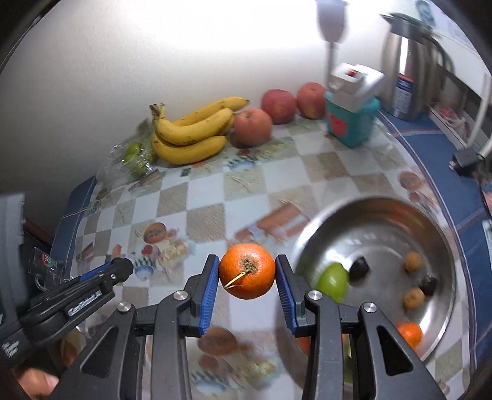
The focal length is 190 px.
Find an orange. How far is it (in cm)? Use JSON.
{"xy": [248, 261], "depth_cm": 10.8}
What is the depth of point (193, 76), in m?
0.336
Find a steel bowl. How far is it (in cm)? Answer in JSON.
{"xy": [378, 228], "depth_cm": 20.6}
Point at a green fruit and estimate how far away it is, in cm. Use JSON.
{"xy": [334, 281], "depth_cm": 16.8}
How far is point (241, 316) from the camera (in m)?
0.203
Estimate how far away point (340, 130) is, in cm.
27.9
